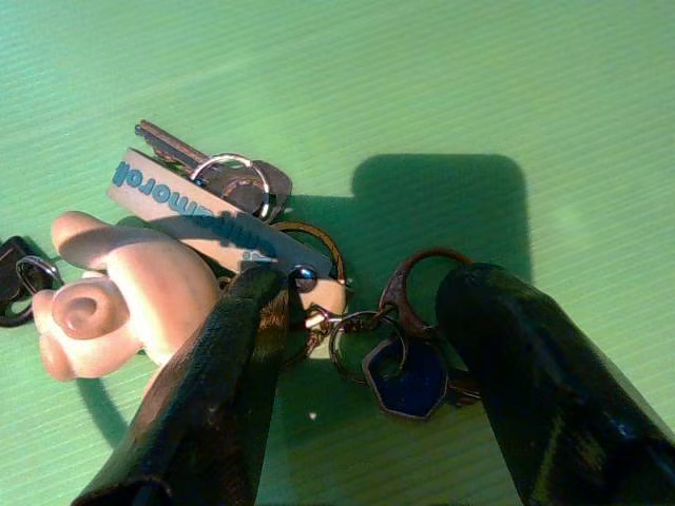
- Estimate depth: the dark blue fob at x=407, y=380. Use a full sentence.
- The distance from the camera to the dark blue fob at x=407, y=380 is 10.3 cm.
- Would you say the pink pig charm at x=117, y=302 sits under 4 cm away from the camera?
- Nope.
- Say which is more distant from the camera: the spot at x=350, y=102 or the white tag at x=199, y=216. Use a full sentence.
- Ranking the spot at x=350, y=102 and the white tag at x=199, y=216 by depth, the farther comes out as the spot at x=350, y=102.
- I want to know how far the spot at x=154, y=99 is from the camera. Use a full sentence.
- The spot at x=154, y=99 appears at a camera distance of 13.2 cm.
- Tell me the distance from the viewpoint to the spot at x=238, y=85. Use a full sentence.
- The estimated depth of the spot at x=238, y=85 from the camera is 13.2 cm.
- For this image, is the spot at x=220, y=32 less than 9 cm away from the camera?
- Nope.
